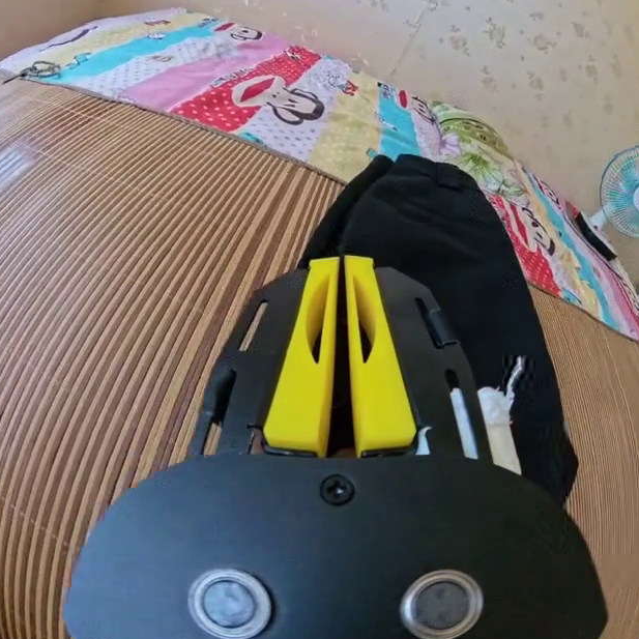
From the lens, the spot at pixel x=287, y=250 is about 0.247m away.
The spot at pixel x=98, y=291 and the spot at pixel x=287, y=250 are 0.154m apart.
Looking through the camera, the spot at pixel x=513, y=140 is about 0.771m away.
In camera coordinates, the spot at pixel x=268, y=64 has a depth of 0.481m.
Relative to the camera, the spot at pixel x=446, y=368 sits at a depth of 0.074m.
